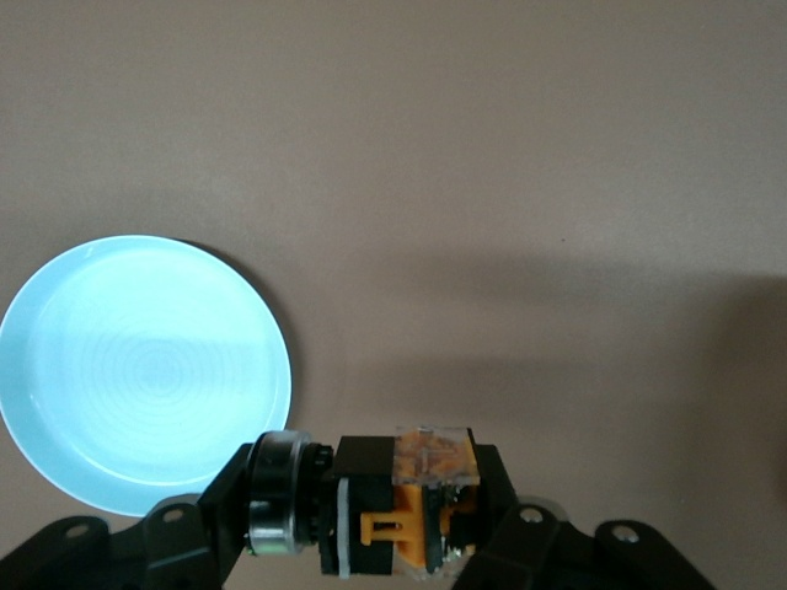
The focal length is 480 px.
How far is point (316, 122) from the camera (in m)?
0.302
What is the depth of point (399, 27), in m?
0.296
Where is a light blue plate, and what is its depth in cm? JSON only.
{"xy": [145, 363], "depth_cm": 31.4}
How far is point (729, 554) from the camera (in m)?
0.357
